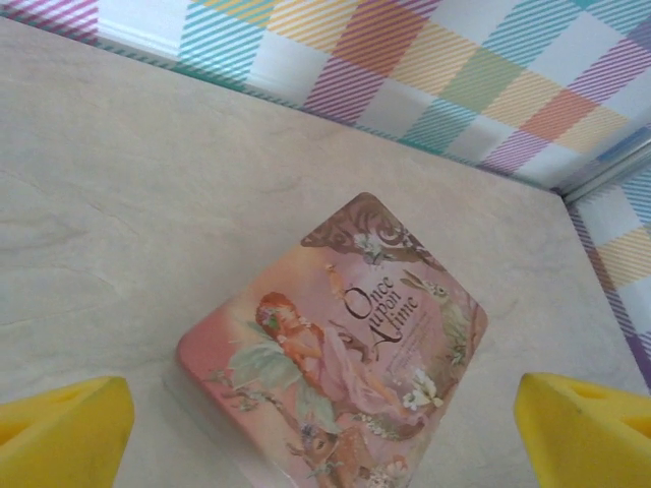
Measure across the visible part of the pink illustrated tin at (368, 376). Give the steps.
Physical span ≈ 17.7 cm
Opposite edges: (267, 269), (429, 441)
Span in the image = sqrt((429 - 267)^2 + (441 - 269)^2) = 236 px
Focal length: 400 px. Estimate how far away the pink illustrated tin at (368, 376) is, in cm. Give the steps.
Distance = focal length * physical span / span in the image = 400 * 17.7 / 236 = 30.0 cm
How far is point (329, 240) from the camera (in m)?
0.345
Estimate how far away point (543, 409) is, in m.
0.083
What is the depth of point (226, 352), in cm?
26.0
